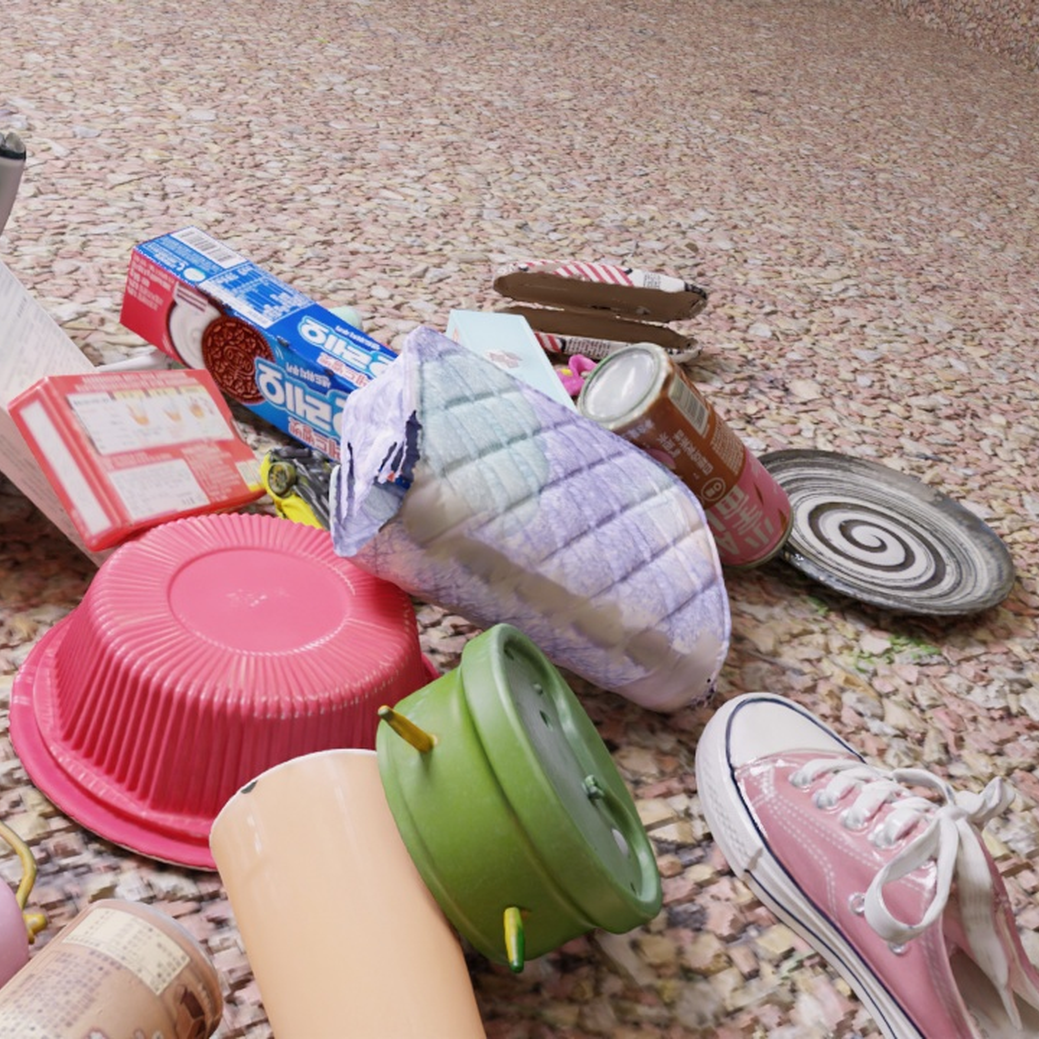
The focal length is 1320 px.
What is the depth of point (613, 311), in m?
0.940
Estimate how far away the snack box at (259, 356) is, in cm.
77.2
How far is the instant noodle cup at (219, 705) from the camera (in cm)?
56.4
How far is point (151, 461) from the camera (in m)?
0.621
